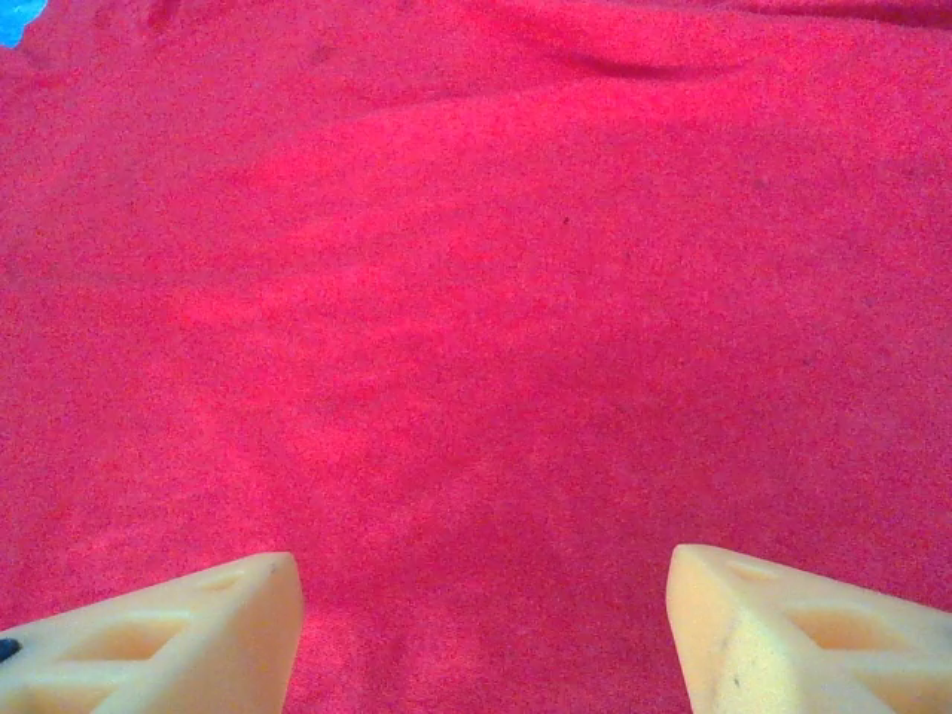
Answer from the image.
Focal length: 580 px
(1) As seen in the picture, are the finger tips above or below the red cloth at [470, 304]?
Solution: below
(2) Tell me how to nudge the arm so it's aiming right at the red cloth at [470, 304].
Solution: left by 3 mm, up by 3 mm
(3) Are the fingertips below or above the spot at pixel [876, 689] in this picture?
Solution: above
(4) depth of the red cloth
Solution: approximately 201 mm
